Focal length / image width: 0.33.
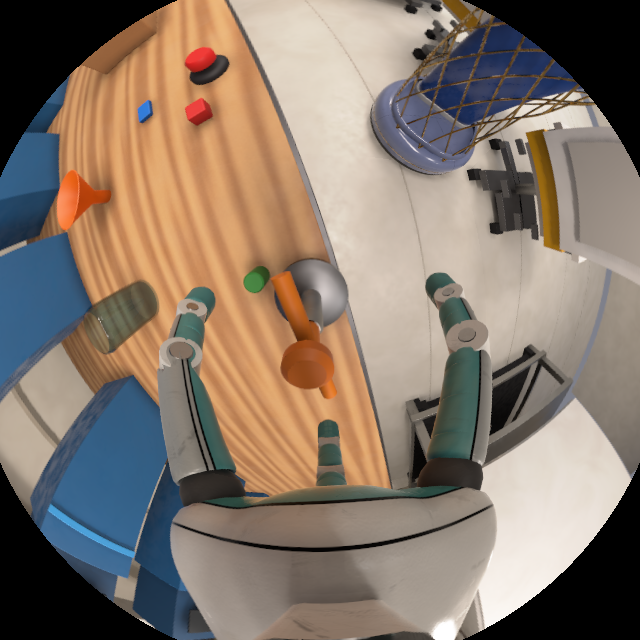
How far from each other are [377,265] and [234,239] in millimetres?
968

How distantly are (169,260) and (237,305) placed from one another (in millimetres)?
142

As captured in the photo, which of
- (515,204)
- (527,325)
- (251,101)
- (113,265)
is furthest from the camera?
(527,325)

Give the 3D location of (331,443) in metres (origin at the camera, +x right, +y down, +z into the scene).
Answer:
(0.009, 0.093, 0.140)

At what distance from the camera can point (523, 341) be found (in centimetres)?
139.8

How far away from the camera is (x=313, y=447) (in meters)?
0.492

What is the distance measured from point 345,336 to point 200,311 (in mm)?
266

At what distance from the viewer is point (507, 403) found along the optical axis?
165.1 centimetres

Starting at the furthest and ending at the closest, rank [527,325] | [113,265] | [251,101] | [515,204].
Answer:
[527,325], [515,204], [113,265], [251,101]

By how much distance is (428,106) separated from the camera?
0.532 metres

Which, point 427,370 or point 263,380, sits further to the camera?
point 427,370

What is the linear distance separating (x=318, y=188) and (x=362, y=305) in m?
0.696

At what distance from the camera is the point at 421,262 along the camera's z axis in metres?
1.097

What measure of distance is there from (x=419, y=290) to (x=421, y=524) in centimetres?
131.4

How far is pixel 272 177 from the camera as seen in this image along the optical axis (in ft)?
0.752

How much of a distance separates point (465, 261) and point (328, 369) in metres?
1.374

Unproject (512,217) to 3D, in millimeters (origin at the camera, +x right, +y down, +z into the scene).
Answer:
(1189, -633, 804)

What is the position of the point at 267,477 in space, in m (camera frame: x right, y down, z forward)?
(-0.192, 0.576, 0.606)

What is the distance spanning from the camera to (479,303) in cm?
121.5

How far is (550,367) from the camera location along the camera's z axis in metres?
1.084

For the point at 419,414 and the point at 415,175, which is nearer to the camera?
the point at 415,175

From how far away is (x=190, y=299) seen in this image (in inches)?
3.78

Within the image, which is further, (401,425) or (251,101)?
(401,425)
